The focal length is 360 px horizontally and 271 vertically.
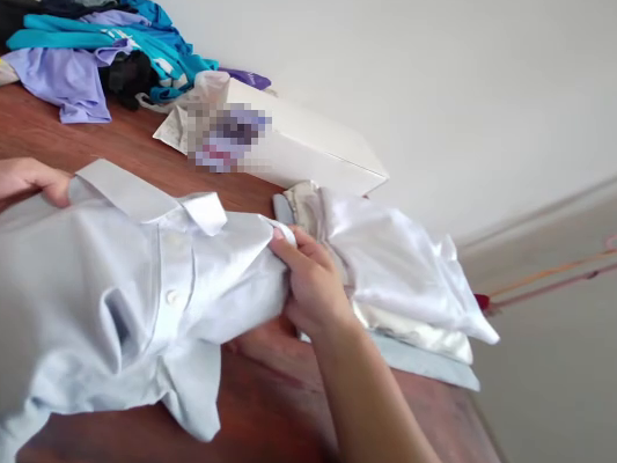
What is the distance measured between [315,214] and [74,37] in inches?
22.79

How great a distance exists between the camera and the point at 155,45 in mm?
581

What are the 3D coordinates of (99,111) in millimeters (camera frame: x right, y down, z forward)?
(-334, -251, 495)

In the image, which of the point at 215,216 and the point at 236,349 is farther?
the point at 236,349

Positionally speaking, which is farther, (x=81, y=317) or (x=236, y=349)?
(x=236, y=349)

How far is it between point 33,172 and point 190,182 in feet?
1.072

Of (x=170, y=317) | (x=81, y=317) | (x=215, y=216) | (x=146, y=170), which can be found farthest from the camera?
(x=146, y=170)

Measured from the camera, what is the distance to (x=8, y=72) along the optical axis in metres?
0.390

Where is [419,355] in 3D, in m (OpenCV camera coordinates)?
(0.120, 0.188, 0.576)

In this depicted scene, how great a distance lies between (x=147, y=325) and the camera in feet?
0.748

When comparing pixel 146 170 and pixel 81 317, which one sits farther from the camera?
pixel 146 170

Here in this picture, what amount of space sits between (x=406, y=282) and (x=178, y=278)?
1.086 feet

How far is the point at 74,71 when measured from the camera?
17.77 inches

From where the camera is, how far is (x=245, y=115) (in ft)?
1.761

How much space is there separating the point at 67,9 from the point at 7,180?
0.639 metres

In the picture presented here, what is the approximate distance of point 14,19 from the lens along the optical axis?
409 mm

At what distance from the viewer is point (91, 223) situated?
23.7 centimetres

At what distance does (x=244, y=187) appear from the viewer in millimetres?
627

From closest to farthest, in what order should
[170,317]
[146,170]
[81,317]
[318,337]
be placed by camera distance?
[81,317]
[170,317]
[318,337]
[146,170]

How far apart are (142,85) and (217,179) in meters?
0.282

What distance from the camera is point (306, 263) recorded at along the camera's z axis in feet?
1.246

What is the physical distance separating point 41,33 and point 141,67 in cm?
19.3

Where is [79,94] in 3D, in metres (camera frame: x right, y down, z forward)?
(-0.360, -0.285, 0.469)
